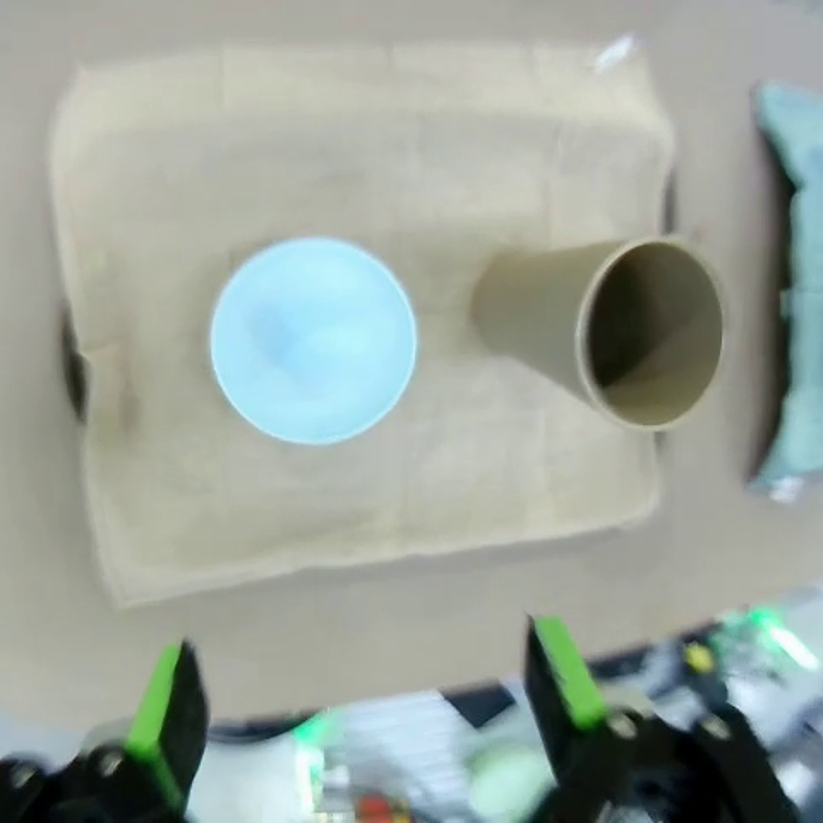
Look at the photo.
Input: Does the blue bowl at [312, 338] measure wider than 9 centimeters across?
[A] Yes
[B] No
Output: A
